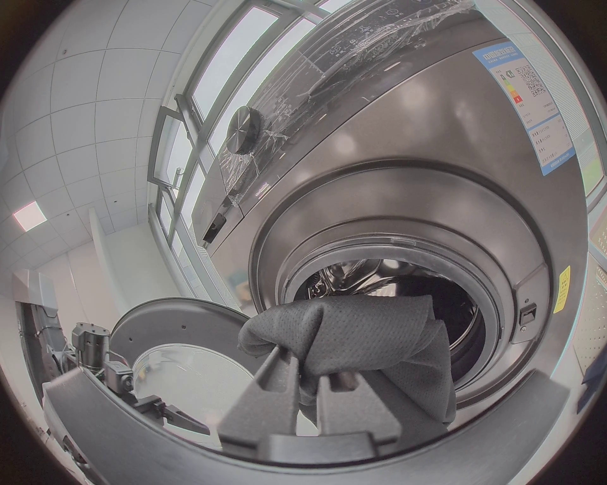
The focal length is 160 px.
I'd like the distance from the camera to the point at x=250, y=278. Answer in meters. 0.287 m
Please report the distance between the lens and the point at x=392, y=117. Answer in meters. 0.099 m
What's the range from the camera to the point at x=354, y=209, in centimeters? 15.3 cm
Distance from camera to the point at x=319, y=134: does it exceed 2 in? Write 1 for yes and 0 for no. 1
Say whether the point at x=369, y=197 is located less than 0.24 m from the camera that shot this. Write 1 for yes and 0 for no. 1
